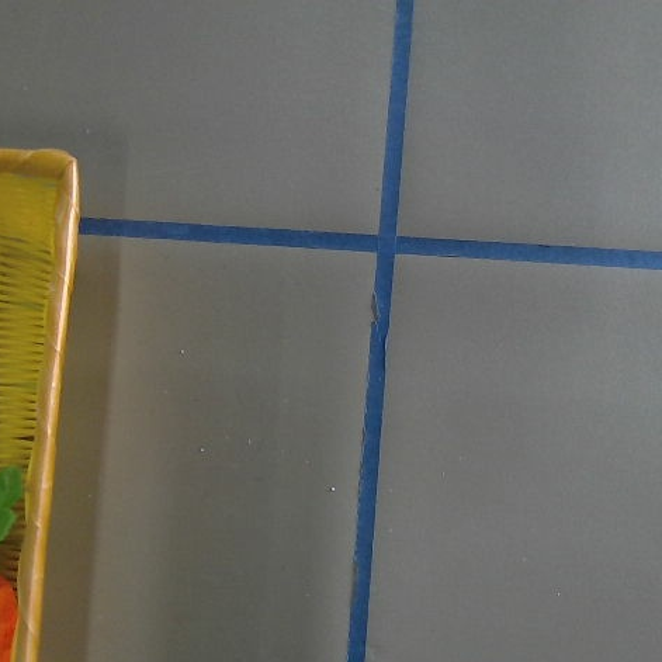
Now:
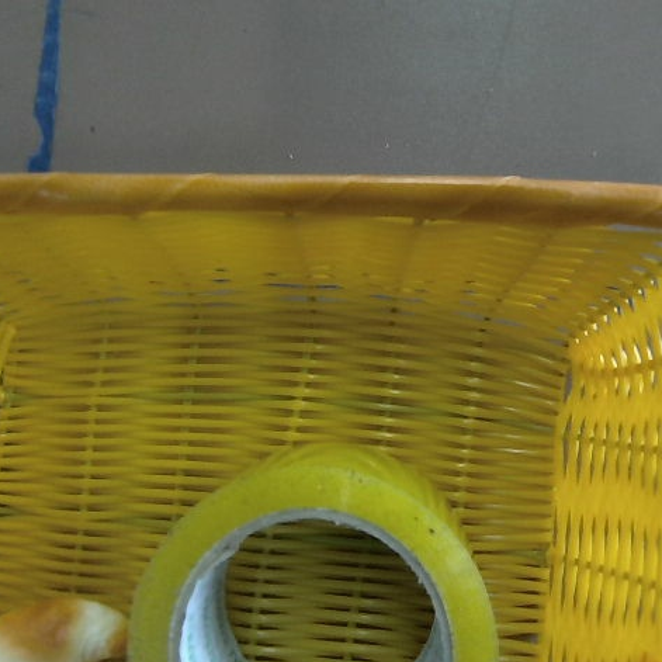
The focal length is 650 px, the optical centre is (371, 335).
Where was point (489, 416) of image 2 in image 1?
[8, 300]
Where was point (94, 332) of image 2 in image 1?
out of view
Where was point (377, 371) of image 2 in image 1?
out of view
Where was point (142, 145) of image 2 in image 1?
out of view
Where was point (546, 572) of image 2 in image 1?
[40, 398]
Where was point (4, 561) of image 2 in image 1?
out of view
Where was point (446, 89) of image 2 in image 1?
[2, 90]
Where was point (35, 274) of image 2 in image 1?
out of view
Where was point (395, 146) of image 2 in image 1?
out of view
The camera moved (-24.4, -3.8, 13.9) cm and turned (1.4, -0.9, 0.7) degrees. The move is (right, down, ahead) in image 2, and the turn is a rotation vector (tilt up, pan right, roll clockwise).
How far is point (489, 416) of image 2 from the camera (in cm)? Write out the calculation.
In image 1: (8, 300)
Lens distortion: small
Corrected for the turn = (8, 300) rotated by (-1.4, 0.9, -0.7) degrees = (21, 320)
Parallax in x = 21 - 489 = -468 px
Pixels from centre = 21 - 371 = -350 px
Depth = (focal length * move right - pixels from centre * move ahead) / parallax = (650 * (-24.4) - (-350) * 13.9) / (-468) = (-15860 - (-4865)) / (-468) = -10995 / (-468) = 23.5 cm
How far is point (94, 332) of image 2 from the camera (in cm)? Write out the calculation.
In image 1: out of view, so can't triangulate
Depth ~ 24.5 cm
